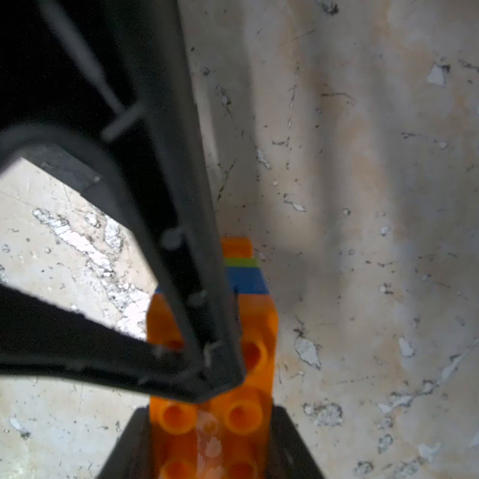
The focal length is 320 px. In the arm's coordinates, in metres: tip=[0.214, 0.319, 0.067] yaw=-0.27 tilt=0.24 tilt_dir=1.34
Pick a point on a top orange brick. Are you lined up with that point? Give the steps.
Top orange brick: pixel (244, 414)
Spot straight below the gripper: (200, 425)
Offset right in the image ≈ 0.012 m
Offset up in the image ≈ 0.015 m
Image right, in the arm's axes = (cos(yaw), sin(yaw)) = (cos(-0.27), sin(-0.27)) = (0.964, -0.267)
Image up, in the arm's axes = (-sin(yaw), cos(yaw)) = (0.267, 0.964)
Move = offset right * image right + offset up * image up = 0.012 * (0.964, -0.267) + 0.015 * (0.267, 0.964) = (0.016, 0.011) m
Goal = tip + move = (0.214, 0.319) + (0.016, 0.011) = (0.230, 0.330) m
Distance to move = sqrt(0.016^2 + 0.011^2) = 0.019 m
Lined up (within 0.02 m)? 0.019 < 0.02, so yes
